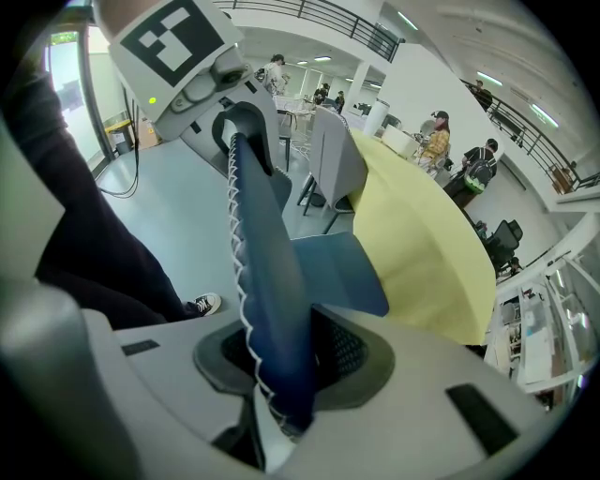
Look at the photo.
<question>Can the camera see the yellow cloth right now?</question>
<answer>Yes.</answer>
